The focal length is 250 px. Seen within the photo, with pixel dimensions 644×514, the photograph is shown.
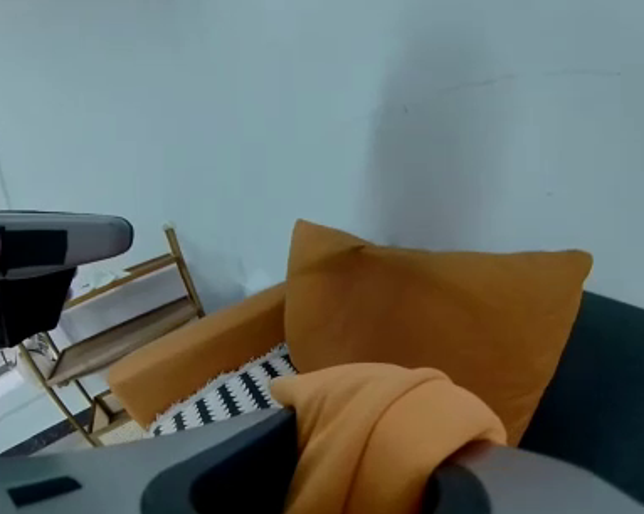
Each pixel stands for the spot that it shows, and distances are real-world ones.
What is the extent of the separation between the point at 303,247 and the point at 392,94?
0.318 metres

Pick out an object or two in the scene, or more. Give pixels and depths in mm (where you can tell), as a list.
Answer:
- cloth (358, 472)
- orange back cushion (434, 311): 258 mm

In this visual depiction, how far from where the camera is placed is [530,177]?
28.0 centimetres

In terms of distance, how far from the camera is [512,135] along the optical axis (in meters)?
0.283

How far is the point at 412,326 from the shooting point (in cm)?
27.7

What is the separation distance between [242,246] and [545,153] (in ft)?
3.378

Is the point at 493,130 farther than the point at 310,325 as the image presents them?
No

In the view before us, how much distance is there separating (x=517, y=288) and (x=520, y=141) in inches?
8.57

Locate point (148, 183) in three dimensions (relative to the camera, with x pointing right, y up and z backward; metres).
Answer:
(-0.738, 0.325, -0.957)

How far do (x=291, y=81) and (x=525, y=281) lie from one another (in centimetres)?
65.0

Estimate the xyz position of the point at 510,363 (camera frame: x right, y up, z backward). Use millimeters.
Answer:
(180, -98, -195)

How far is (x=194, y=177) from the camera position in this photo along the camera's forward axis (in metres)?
1.070

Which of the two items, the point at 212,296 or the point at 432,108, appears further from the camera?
the point at 212,296

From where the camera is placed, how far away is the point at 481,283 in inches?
8.80

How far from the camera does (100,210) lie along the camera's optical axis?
0.851 m

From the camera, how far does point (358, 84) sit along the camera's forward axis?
1.449ft

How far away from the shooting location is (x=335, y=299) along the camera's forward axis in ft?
1.281
